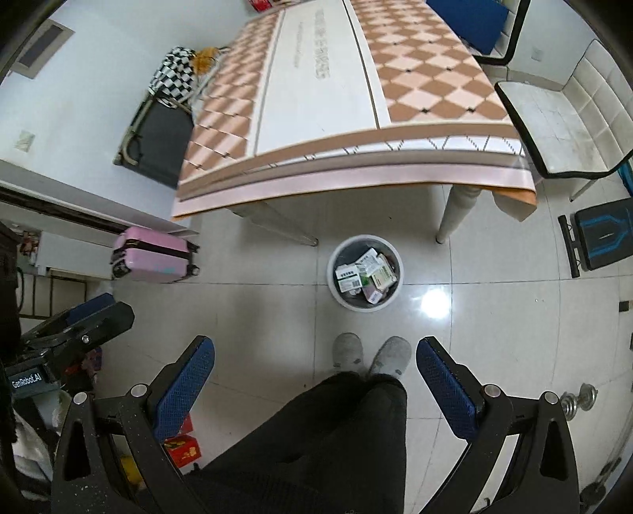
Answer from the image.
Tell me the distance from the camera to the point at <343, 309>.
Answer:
Depth: 1.05 metres.
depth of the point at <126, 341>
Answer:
Depth: 1.64 metres.
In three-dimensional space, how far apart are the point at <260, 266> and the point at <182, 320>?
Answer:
roughly 0.70 metres
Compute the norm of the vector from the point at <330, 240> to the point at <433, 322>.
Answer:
Around 0.59 metres.
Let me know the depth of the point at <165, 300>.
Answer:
1.48 metres or so.
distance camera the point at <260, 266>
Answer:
Around 1.23 metres.
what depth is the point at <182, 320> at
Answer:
Around 1.38 metres.
